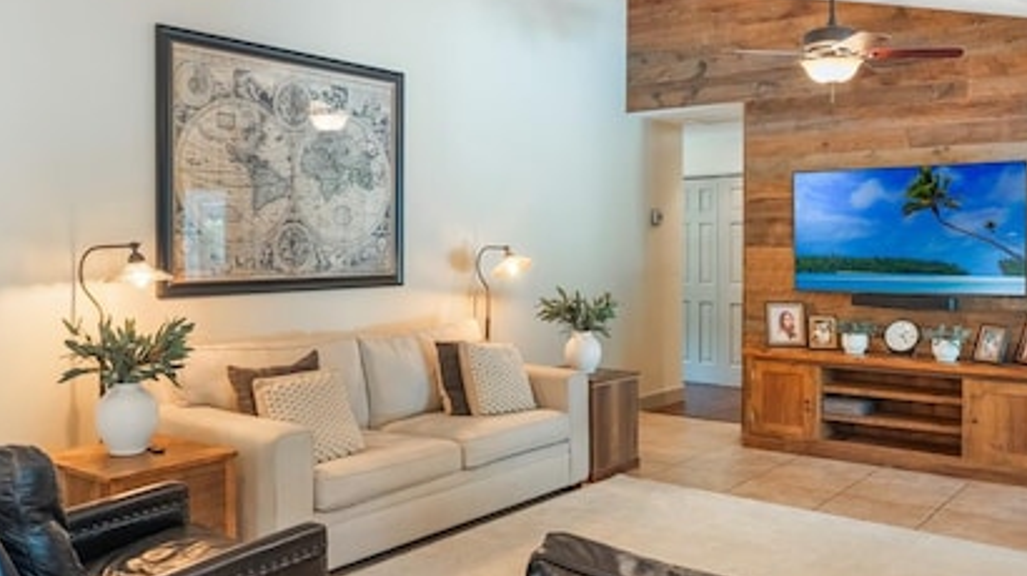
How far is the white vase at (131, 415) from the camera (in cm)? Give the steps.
Edges: (127, 383), (127, 457)
Actual size ≈ 28.3 cm
Size in the image = 457 - 383 = 74 px
Focal length ≈ 910 px
Depth = focal length · actual size / size in the image = 910 · 28.3 / 74 = 348.0 cm
